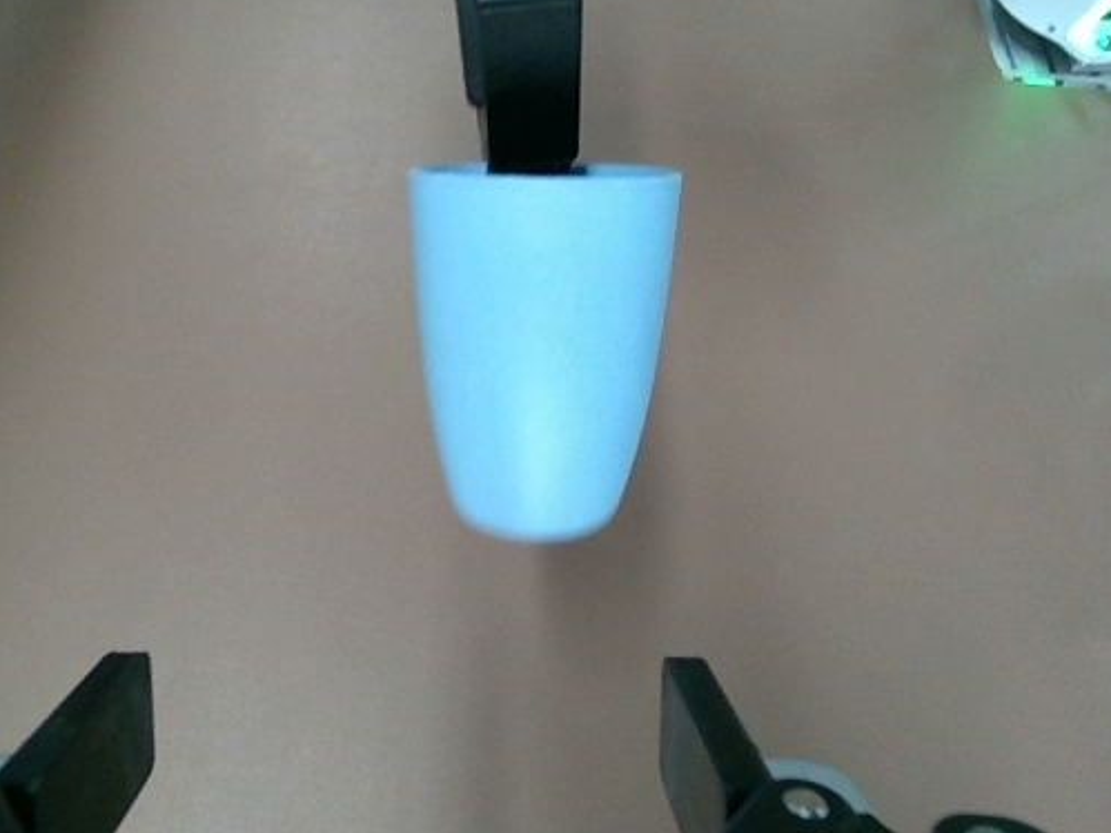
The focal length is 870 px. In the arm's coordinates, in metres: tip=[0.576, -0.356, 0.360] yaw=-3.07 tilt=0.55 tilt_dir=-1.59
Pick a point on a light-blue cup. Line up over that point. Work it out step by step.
Light-blue cup: pixel (539, 270)
Going straight down, the gripper lands at: (419, 738)
Offset right in the picture ≈ 0.038 m
Offset up in the picture ≈ 0.127 m
Picture right, in the arm's axes = (cos(yaw), sin(yaw)) = (cos(-3.07), sin(-3.07)) = (-0.997, -0.072)
Picture up, in the arm's axes = (-sin(yaw), cos(yaw)) = (0.072, -0.997)
Move = offset right × picture right + offset up × picture up = 0.038 × (-0.997, -0.072) + 0.127 × (0.072, -0.997) = (-0.029, -0.129) m
Target = tip + move = (0.576, -0.356) + (-0.029, -0.129) = (0.547, -0.485) m
Length of the move = √((-0.029)² + (-0.129)²) = 0.132 m
Already lined up (within 0.02 m)? 0.132 ≥ 0.02, so no
